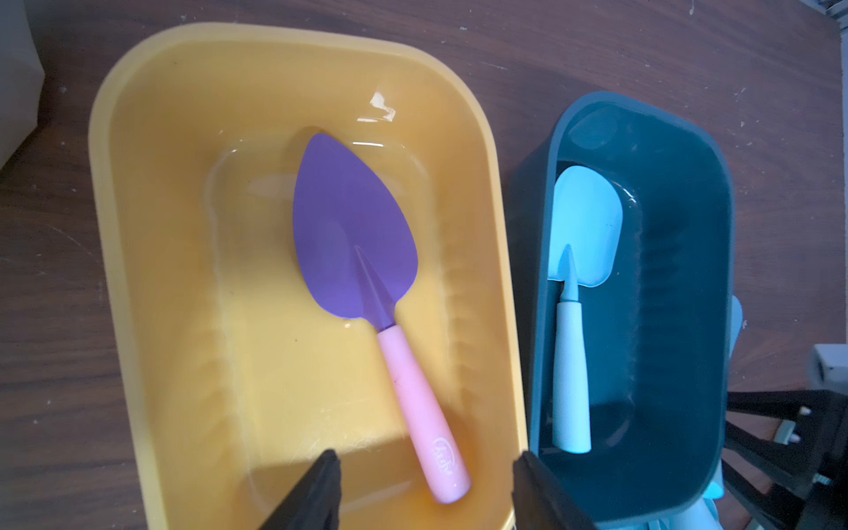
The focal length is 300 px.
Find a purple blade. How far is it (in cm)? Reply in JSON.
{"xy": [353, 229], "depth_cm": 18.4}
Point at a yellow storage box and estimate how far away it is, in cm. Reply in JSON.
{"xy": [105, 183], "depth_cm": 10.4}
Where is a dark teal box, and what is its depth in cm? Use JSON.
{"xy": [724, 229], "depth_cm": 21.4}
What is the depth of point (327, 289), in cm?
18.5
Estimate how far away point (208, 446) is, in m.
0.155
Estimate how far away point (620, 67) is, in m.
0.274
